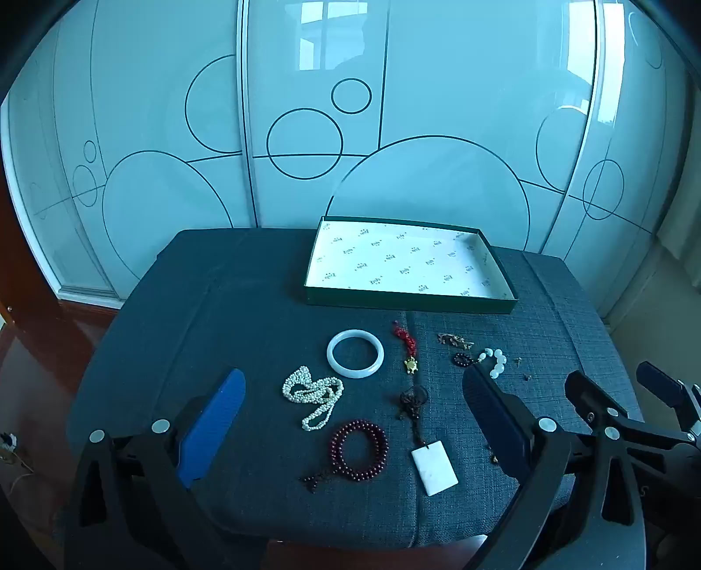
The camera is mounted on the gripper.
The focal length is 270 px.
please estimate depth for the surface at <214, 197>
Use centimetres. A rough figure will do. It's roughly 53 centimetres from the lens.
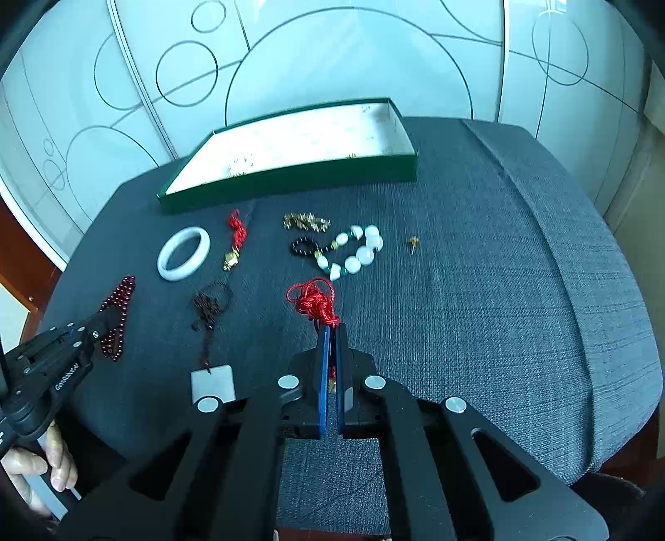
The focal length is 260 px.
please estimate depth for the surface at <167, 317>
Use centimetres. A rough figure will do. It's roughly 20 centimetres from the lens.
